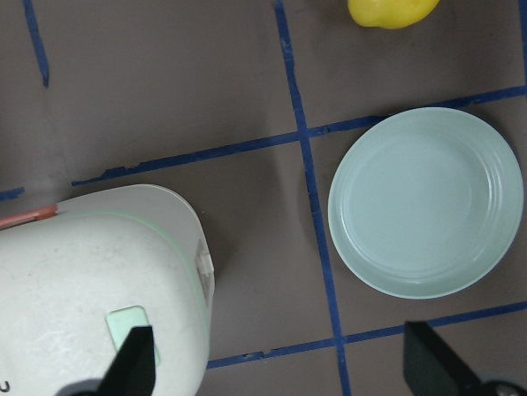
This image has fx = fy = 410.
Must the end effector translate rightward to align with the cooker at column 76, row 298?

Nope

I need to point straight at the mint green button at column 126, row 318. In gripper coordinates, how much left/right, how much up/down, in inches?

left: 3.5 and down: 1.6

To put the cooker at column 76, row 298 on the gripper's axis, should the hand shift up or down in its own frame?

down

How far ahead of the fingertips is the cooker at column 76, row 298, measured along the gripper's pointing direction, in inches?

4.0

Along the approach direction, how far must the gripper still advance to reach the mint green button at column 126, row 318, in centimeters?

10.1

